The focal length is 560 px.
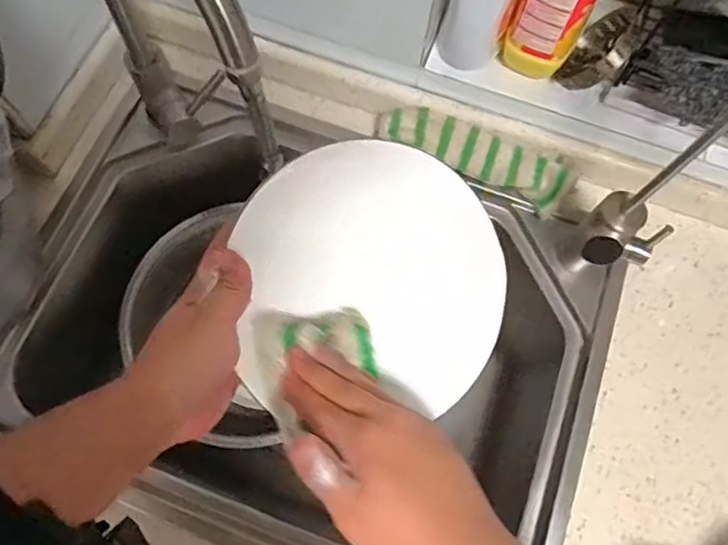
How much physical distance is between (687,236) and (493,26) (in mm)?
308

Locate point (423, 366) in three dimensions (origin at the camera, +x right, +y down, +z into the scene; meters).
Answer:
(0.044, 0.069, 0.413)

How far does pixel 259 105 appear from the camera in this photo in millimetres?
393

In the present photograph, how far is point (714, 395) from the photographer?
1.897 feet

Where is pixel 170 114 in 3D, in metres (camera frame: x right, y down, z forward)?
(-0.204, -0.166, 0.591)

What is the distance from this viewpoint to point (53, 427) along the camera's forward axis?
306 millimetres

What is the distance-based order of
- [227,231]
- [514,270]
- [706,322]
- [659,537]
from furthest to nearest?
[514,270] > [706,322] > [659,537] > [227,231]

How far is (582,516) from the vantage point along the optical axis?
1.702ft

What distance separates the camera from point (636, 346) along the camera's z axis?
22.90 inches

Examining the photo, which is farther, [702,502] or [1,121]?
[702,502]

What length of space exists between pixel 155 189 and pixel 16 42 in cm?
20.3

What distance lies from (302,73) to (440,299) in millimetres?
357

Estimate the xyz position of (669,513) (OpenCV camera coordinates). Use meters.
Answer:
(0.289, 0.228, 0.533)

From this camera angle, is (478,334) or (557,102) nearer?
(478,334)

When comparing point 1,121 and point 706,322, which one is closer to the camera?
point 1,121

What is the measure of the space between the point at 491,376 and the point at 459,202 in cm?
37.1

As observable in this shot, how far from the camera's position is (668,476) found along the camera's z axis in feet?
1.782

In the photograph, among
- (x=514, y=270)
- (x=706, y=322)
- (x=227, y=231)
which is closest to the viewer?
(x=227, y=231)

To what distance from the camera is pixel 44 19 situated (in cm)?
56.4

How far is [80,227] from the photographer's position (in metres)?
0.618

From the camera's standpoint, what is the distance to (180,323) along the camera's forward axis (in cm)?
33.5

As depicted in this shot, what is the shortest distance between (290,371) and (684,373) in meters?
0.434

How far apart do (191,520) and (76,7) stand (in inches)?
21.21
